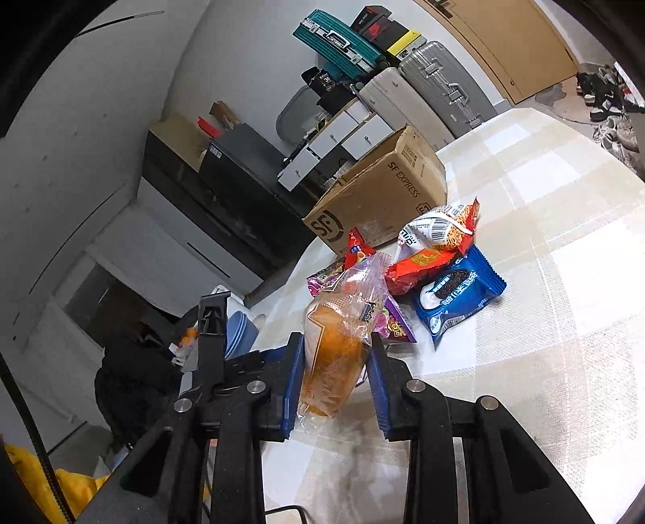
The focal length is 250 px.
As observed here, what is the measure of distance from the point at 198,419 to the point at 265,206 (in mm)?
2491

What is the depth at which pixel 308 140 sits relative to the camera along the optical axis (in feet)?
5.96

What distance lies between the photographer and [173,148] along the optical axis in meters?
2.09

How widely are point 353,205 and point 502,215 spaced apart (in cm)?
20.8

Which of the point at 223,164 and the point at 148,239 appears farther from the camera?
the point at 148,239

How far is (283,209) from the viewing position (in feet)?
7.52

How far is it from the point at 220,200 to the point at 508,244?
281.2 centimetres

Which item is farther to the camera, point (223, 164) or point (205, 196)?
point (205, 196)

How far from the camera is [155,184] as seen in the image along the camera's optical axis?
2566mm

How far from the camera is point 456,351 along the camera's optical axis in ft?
0.59

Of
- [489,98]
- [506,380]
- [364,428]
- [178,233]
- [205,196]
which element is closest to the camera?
[506,380]

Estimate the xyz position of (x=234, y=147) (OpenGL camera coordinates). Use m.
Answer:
(-0.963, 1.281, -2.009)

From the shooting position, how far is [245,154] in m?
2.07

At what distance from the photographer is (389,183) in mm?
300

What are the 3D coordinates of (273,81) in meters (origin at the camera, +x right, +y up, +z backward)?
(-0.575, 1.894, -1.753)

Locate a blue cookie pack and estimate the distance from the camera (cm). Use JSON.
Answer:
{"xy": [456, 294], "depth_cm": 18.4}

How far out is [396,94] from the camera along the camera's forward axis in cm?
125.7

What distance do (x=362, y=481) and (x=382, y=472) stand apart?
0.02m
